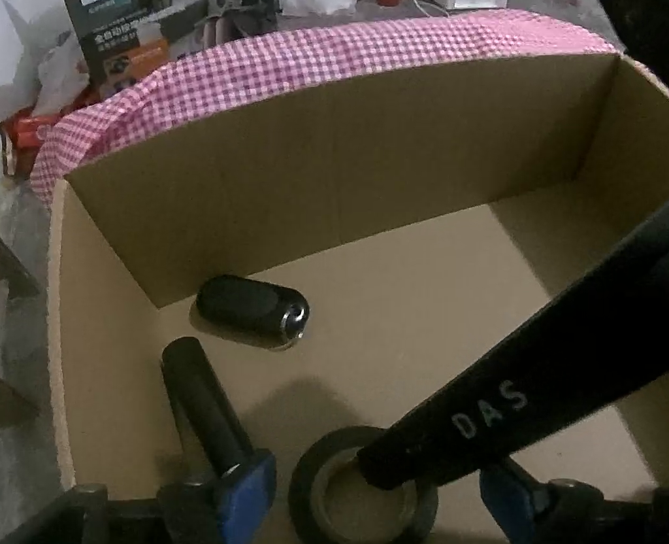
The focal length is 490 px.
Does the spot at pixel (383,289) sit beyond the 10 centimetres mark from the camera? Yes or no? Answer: yes
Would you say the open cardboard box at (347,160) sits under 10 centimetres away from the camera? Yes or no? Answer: no
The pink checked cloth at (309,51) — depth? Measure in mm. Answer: 419 millimetres
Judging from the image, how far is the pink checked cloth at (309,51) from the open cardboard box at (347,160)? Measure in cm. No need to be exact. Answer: 22 centimetres
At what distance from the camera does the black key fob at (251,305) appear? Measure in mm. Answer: 260 millimetres
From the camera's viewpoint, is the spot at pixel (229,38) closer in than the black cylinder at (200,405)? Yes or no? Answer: no
